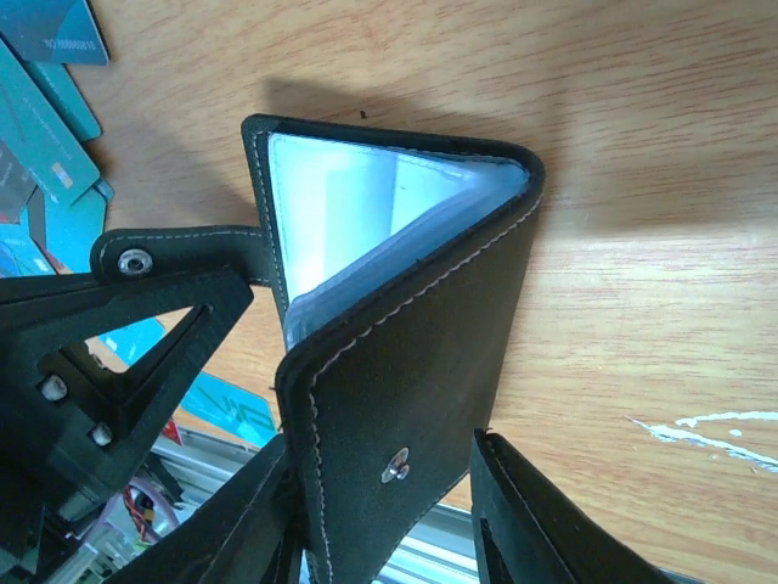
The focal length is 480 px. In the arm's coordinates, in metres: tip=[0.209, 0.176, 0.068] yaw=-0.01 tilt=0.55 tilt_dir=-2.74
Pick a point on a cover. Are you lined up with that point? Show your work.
Cover: pixel (401, 377)
Spot straight below the gripper: (388, 458)
Offset right in the image ≈ 0.001 m
Offset up in the image ≈ 0.020 m
Image right, in the arm's axes = (cos(yaw), sin(yaw)) = (cos(-0.01), sin(-0.01)) = (1.000, -0.010)
Image up, in the arm's axes = (-sin(yaw), cos(yaw)) = (0.010, 1.000)
Move = offset right × image right + offset up × image up = 0.001 × (1.000, -0.010) + 0.020 × (0.010, 1.000) = (0.001, 0.020) m
Target = tip + move = (0.209, 0.176) + (0.001, 0.020) = (0.210, 0.196) m
Length of the move = √(0.001² + 0.020²) = 0.02002 m
Lined up (within 0.02 m)? 0.02002 ≥ 0.02, so no
